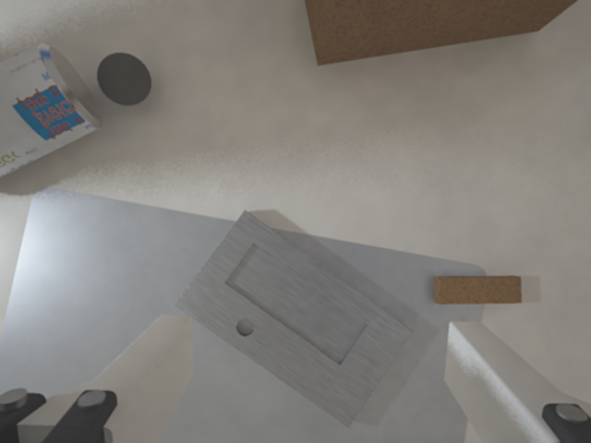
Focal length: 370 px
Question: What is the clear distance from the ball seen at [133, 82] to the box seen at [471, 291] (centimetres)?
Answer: 28.6

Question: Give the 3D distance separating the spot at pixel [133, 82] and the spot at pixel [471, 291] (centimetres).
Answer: 32.2

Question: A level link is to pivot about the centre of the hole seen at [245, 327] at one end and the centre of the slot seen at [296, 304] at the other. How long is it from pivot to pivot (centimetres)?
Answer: 4.5

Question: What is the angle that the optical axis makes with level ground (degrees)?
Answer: 85

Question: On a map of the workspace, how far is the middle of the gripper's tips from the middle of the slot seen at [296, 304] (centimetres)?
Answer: 2.0

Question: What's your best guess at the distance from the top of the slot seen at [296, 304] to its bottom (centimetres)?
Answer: 0.4

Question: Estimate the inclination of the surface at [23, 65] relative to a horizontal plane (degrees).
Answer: 17

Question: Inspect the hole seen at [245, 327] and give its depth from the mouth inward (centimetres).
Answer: 0.8

